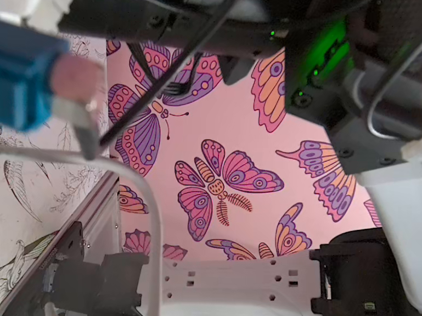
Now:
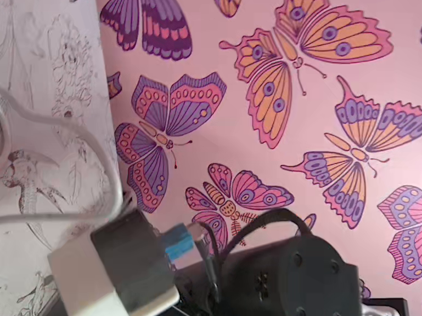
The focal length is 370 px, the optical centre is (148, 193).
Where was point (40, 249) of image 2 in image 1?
[23, 216]
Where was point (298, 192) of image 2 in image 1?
[289, 180]
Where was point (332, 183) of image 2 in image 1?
[324, 174]
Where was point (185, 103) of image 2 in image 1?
[186, 71]
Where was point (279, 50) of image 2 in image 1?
hidden
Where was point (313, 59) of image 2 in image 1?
hidden
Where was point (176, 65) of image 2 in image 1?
hidden
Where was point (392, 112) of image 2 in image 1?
hidden
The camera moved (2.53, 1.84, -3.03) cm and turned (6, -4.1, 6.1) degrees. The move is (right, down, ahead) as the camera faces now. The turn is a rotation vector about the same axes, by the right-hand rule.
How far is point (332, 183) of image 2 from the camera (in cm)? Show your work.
Match in image 1: (324, 174)
Lens distortion: small
With the camera's turn undone = (324, 174) rotated by (-6, 4.1, -6.1) degrees = (356, 192)
Shift in x = 356 − 332 = 24 px
Pixels from centre = 356 − 148 = 208 px
Depth = (focal length × move right − pixels from centre × move ahead) ÷ shift = (370 × 2.53 − 208 × (-3.03)) ÷ 24 = (936.1 − (-630.24)) ÷ 24 = 1566.34 ÷ 24 = 65.3 cm
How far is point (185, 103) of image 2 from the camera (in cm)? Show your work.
Match in image 1: (186, 71)
Lens distortion: small, but non-square pixels can throw off triangulation
Depth by eye ≈ 67.9 cm
